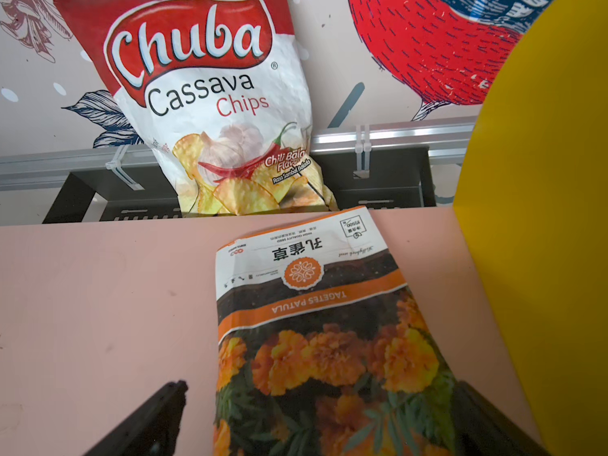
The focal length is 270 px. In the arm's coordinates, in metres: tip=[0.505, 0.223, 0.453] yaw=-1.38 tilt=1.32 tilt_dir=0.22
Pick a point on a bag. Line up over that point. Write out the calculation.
Bag: pixel (335, 385)
Spot straight below the gripper: (321, 420)
Error right in the picture: about 0.006 m
Error up in the picture: about 0.013 m
Picture right, in the arm's axes = (cos(yaw), sin(yaw)) = (cos(-1.38), sin(-1.38)) = (0.190, -0.982)
Picture up, in the arm's axes = (-sin(yaw), cos(yaw)) = (0.982, 0.190)
Move = error right * picture right + error up * picture up = 0.006 * (0.190, -0.982) + 0.013 * (0.982, 0.190) = (0.014, -0.003) m
New position = tip + move = (0.505, 0.223) + (0.014, -0.003) = (0.519, 0.220) m
Length of the move = sqrt(0.014^2 + (-0.003)^2) = 0.014 m
Lined up to begin with (within 0.02 m)? 0.014 < 0.02, so yes
